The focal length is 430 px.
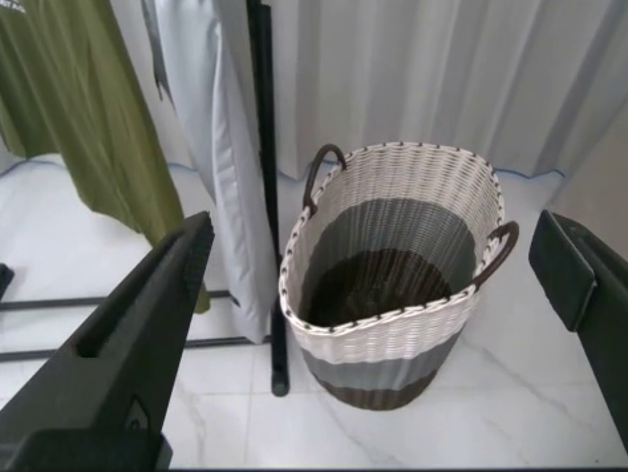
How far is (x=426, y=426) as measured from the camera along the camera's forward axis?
950 mm

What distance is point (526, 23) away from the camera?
44.86 inches

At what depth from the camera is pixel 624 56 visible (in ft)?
4.052

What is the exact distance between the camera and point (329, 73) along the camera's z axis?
4.254ft

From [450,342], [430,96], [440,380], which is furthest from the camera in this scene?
[430,96]

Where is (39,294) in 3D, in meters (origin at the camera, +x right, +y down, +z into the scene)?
(-0.721, 0.154, 1.167)

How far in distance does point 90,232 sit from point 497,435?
1238 mm

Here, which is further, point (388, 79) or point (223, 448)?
point (388, 79)

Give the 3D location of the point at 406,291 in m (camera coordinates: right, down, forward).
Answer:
(0.247, 0.147, 1.123)

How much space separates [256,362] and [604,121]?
1.372m

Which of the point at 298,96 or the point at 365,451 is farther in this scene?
the point at 298,96

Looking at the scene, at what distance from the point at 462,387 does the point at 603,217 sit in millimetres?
684

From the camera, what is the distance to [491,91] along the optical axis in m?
1.303

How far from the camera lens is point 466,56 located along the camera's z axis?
1.217 meters

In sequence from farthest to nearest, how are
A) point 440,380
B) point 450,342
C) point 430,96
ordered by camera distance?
1. point 430,96
2. point 440,380
3. point 450,342

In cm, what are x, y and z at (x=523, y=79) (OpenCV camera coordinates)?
(65.2, -48.7, 128.7)

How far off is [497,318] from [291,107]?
2.790 feet

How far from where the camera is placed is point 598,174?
1.242 m

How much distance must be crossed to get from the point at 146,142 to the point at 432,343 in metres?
0.523

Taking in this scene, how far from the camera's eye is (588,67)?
1265 millimetres

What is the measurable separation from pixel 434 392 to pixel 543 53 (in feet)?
3.355

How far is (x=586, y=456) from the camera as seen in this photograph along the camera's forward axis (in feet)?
2.994
